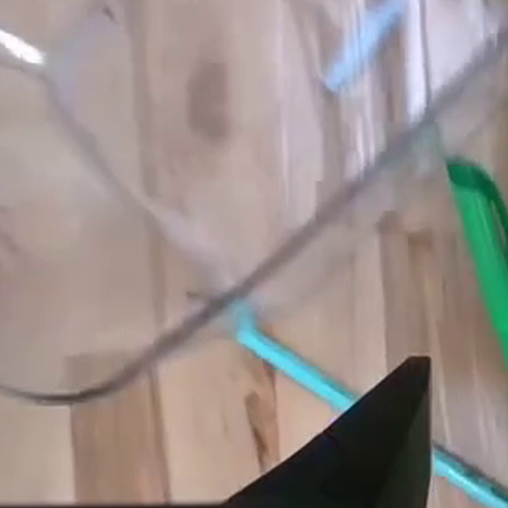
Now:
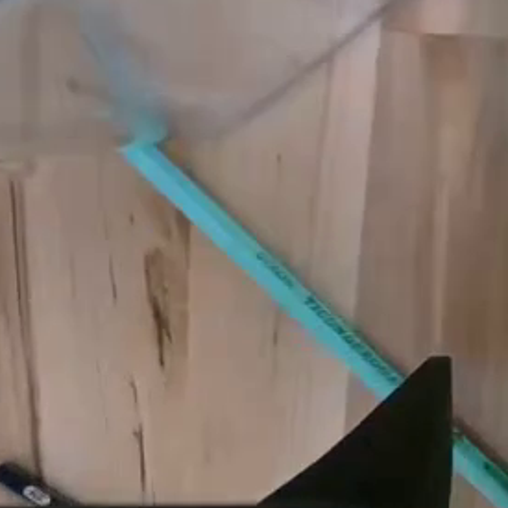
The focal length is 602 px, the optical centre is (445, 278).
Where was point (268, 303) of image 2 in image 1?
[332, 415]
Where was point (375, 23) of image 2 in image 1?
[376, 233]
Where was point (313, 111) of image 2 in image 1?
[346, 290]
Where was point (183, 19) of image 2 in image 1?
[260, 249]
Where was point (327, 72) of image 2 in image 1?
[352, 267]
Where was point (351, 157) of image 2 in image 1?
[373, 314]
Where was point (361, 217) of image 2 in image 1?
[384, 348]
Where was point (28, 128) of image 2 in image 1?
[161, 330]
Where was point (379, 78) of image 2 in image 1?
[384, 265]
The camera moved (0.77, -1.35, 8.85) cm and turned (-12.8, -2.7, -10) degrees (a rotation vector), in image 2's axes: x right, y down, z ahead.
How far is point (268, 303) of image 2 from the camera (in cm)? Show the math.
In image 1: (332, 415)
Lens distortion: small
With the camera's turn undone = (332, 415) rotated by (12.8, 2.7, 10) degrees = (353, 260)
Shift in x = 353 - 268 = 85 px
Pixels from centre = 353 - 445 = -92 px
Depth = (focal length · move right - pixels from centre · move ahead) / shift = (602 · 0.77 - (-92) · 8.85) / 85 = (463.54 - (-814.2)) / 85 = 1277.74 / 85 = 15.0 cm
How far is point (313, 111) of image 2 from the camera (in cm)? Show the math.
In image 1: (346, 290)
Lens distortion: small
With the camera's turn undone = (346, 290) rotated by (12.8, 2.7, 10) degrees = (384, 139)
Shift in x = 384 - 313 = 71 px
Pixels from centre = 384 - 445 = -61 px
Depth = (focal length · move right - pixels from centre · move ahead) / shift = (602 · 0.77 - (-61) · 8.85) / 71 = (463.54 - (-539.85)) / 71 = 1003.39 / 71 = 14.1 cm
